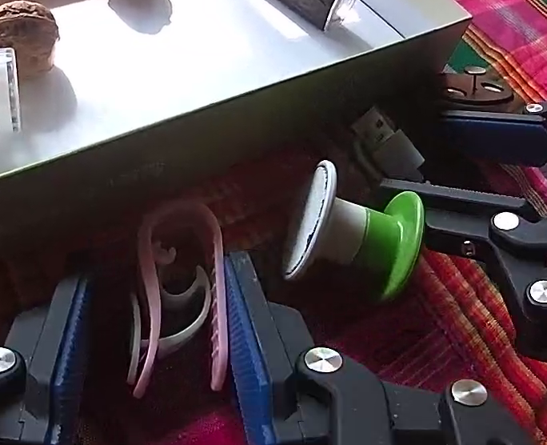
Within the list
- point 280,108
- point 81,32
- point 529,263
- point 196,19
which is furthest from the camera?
point 196,19

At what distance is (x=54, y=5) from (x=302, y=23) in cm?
11.3

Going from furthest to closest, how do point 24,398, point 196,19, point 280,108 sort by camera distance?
point 196,19
point 280,108
point 24,398

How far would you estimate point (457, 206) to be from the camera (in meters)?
0.14

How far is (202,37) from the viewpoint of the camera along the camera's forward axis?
191mm

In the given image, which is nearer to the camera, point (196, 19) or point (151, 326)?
point (151, 326)

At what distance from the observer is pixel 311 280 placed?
14.8 cm

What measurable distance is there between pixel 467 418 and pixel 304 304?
0.07m

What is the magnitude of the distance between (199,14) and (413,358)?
0.527 ft

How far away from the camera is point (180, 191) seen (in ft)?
0.49

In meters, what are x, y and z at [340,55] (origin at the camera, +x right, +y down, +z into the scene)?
(0.032, -0.072, 0.210)

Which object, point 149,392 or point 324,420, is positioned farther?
point 149,392

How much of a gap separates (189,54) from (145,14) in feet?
0.10

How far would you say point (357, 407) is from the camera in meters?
0.07

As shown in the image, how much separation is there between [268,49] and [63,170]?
121mm

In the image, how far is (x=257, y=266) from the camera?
145 millimetres

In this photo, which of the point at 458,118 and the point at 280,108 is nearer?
the point at 280,108

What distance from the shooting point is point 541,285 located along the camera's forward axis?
104mm

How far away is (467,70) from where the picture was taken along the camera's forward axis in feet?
0.78

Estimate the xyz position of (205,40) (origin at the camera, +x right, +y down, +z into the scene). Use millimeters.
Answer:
(-26, -74, 190)

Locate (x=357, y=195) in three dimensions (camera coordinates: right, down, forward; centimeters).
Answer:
(2.9, -0.9, 17.0)

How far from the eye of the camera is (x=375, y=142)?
0.17m

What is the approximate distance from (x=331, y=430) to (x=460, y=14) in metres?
0.20
